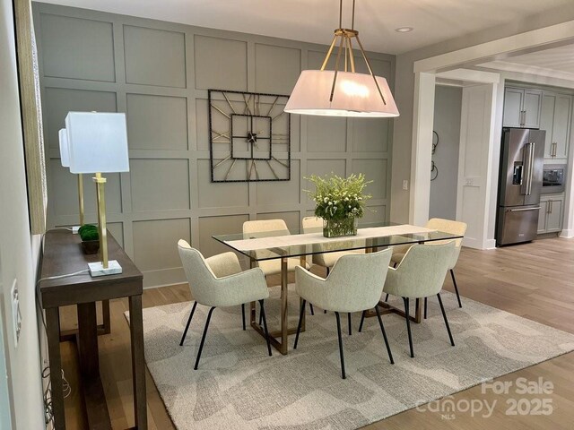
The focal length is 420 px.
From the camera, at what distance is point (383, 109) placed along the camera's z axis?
2.90 metres

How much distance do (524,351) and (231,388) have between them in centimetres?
209

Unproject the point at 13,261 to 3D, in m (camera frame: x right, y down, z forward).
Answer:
(-0.65, 0.11, 1.00)

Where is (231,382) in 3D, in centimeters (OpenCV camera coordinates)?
(-34, 103, 262)

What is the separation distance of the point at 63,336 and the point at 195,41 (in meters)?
3.06

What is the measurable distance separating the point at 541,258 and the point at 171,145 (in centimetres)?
519

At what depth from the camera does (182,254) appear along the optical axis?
9.05 feet

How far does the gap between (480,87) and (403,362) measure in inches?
197

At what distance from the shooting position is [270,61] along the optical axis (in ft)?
15.8

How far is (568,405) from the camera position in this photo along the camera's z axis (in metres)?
2.41

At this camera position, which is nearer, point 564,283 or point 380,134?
point 564,283

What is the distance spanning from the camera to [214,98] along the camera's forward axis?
14.9 feet

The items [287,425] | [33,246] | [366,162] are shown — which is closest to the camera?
[33,246]

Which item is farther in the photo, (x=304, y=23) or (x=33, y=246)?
(x=304, y=23)

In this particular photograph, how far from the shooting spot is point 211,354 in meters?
2.98

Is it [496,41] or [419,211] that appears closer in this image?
[496,41]

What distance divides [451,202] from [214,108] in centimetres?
458

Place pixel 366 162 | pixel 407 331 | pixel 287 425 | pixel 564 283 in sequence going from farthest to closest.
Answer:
pixel 366 162
pixel 564 283
pixel 407 331
pixel 287 425

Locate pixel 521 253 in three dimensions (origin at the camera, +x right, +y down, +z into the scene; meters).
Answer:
(3.44, 0.57, 6.23)

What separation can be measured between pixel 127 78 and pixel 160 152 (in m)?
0.77

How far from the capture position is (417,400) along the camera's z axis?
2422 mm

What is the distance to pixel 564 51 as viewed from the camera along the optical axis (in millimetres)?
5215

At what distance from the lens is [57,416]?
5.88 feet
